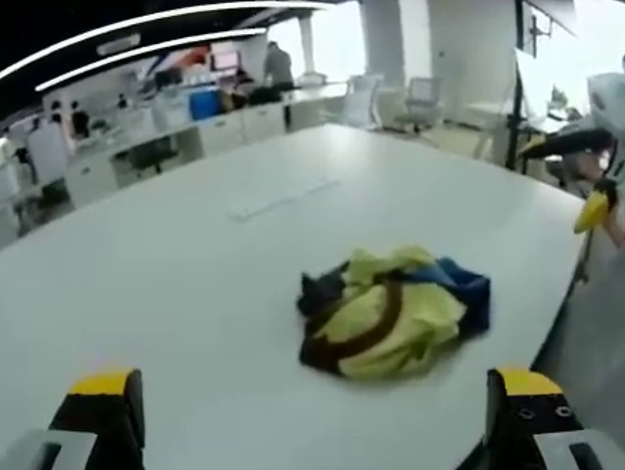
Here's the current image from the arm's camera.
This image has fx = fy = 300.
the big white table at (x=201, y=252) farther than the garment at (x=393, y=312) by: 22.4 cm
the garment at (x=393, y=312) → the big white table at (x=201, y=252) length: 37.4 cm
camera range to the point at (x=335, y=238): 53.8 cm
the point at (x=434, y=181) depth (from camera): 72.7 cm
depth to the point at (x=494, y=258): 43.9 cm
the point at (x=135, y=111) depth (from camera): 192.8 cm
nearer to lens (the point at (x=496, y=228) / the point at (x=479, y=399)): the point at (x=479, y=399)
